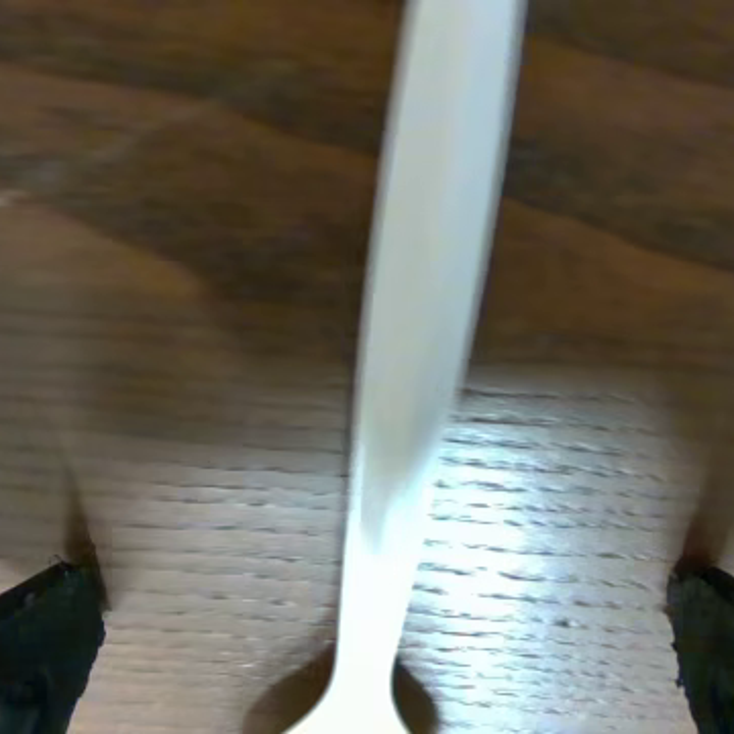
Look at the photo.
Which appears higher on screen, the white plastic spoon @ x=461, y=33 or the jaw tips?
the white plastic spoon @ x=461, y=33

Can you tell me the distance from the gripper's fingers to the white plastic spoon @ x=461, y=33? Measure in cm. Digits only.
7.4

